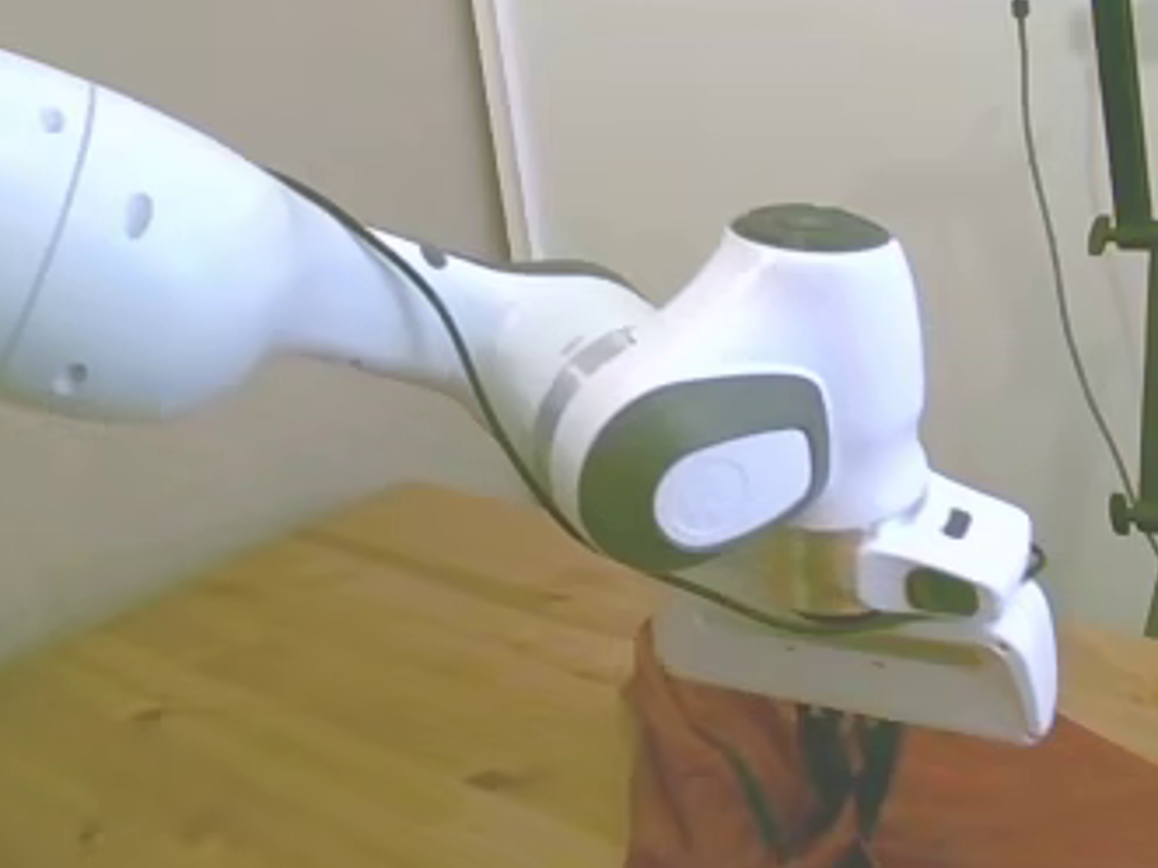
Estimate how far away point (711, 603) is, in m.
0.691
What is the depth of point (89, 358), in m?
0.437
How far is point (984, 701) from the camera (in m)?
0.640
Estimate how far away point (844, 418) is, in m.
0.583
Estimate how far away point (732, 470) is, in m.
0.552
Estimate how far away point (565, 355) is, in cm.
58.3
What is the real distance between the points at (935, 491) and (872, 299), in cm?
12.1
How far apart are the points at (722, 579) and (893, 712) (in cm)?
10.3
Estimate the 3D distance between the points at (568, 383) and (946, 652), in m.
0.225
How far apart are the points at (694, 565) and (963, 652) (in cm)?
13.3
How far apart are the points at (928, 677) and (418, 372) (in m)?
0.275
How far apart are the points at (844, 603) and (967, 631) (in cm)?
5.5
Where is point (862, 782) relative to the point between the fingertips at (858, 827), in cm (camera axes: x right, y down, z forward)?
-0.3, -3.3, -2.9
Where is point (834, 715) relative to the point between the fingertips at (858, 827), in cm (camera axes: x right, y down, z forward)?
-1.9, -7.0, -4.0
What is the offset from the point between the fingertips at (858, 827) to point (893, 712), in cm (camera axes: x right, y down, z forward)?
0.5, -7.9, -6.6
